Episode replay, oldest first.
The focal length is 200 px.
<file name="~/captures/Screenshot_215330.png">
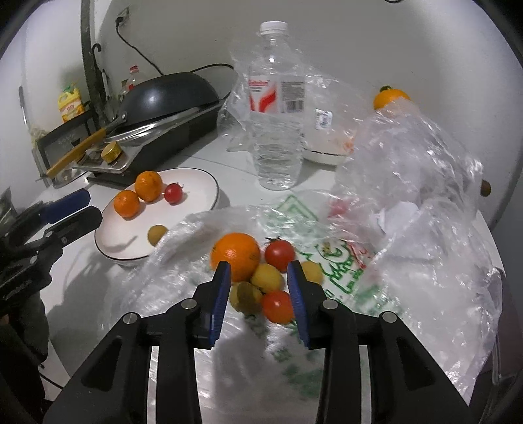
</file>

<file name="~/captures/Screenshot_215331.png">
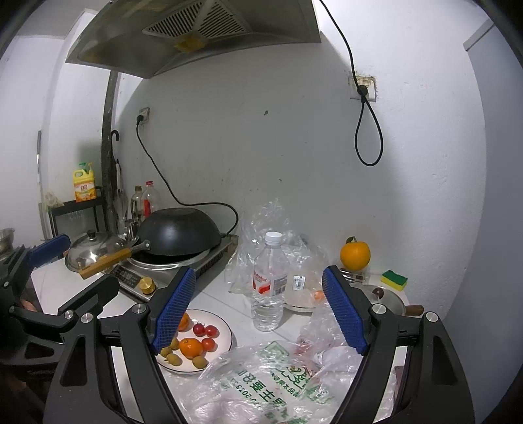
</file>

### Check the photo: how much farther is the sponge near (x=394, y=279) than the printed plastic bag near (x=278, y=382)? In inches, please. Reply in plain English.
The gap is 10.4 inches.

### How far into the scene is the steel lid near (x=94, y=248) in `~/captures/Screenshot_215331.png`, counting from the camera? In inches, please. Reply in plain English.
About 24.0 inches from the camera.

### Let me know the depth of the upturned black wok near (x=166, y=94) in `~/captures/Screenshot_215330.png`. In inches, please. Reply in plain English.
Close to 14.5 inches.

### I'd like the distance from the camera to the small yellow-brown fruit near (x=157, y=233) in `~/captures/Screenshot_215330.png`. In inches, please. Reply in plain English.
About 7.3 inches.

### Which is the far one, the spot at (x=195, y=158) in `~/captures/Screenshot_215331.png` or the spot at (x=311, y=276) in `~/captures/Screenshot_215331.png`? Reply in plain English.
The spot at (x=195, y=158) in `~/captures/Screenshot_215331.png` is the more distant one.

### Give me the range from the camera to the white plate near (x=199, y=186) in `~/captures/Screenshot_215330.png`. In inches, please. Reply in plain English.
I'd say 10.5 inches.

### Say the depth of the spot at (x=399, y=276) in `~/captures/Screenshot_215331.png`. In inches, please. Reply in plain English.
21.1 inches.

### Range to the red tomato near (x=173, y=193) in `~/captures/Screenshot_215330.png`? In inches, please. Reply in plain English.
The camera is 9.7 inches from the red tomato near (x=173, y=193) in `~/captures/Screenshot_215330.png`.

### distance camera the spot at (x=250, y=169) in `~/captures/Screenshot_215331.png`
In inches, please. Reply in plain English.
That's 27.6 inches.

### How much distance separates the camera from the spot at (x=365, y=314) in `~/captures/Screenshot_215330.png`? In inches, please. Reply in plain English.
Maybe 5.3 inches.

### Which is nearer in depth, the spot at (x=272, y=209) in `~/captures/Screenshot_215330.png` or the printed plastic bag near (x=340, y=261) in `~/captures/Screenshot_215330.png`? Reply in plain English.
The closer one is the printed plastic bag near (x=340, y=261) in `~/captures/Screenshot_215330.png`.

